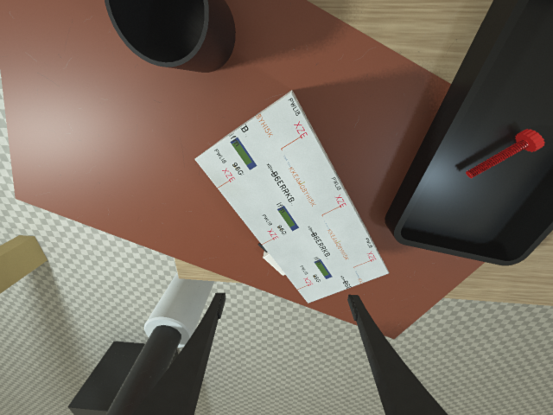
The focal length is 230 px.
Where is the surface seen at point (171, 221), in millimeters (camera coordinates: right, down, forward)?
(-154, 21, 339)

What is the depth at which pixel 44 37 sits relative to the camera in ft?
0.793

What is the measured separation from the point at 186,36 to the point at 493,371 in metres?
2.792

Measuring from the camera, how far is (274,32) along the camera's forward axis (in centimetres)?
22.7

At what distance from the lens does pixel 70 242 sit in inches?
57.89

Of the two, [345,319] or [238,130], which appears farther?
[345,319]

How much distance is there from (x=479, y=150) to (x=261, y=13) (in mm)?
276

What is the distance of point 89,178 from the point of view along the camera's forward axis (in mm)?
315

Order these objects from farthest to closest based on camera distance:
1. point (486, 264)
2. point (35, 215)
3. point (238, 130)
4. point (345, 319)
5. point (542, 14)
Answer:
point (35, 215)
point (345, 319)
point (486, 264)
point (542, 14)
point (238, 130)

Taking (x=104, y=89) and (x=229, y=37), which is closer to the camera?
(x=229, y=37)

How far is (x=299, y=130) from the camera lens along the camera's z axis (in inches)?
6.90

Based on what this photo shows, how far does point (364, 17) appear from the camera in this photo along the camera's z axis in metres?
0.218

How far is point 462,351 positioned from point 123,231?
92.83 inches

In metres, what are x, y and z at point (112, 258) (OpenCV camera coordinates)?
(-1.067, 0.329, 1.509)

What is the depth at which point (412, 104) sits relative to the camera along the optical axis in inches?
9.79

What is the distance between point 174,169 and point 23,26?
197 mm

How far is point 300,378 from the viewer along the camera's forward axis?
2.030 metres
